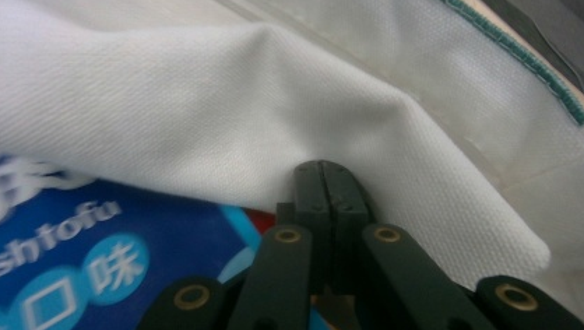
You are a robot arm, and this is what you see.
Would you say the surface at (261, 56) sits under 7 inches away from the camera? Yes
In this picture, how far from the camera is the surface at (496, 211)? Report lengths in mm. 75 millimeters
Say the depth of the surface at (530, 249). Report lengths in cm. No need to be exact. 7 centimeters
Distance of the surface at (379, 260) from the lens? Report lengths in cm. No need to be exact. 6 centimeters
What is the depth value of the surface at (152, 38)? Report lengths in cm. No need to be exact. 7 centimeters
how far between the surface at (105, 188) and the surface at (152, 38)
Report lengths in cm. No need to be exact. 4 centimeters
